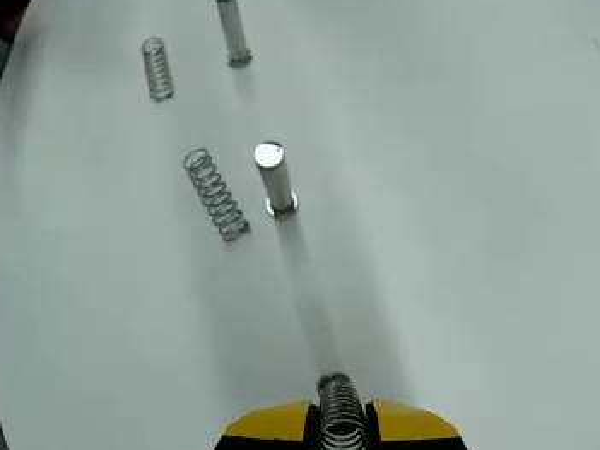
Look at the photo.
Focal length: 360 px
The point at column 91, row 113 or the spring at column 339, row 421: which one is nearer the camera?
The spring at column 339, row 421 is the nearer one.
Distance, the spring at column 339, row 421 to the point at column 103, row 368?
0.135 m
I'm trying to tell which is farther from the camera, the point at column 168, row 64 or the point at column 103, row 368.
It would be the point at column 168, row 64.
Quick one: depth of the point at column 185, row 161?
I'd say 0.198 m.
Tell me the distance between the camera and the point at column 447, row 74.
0.214 m from the camera.
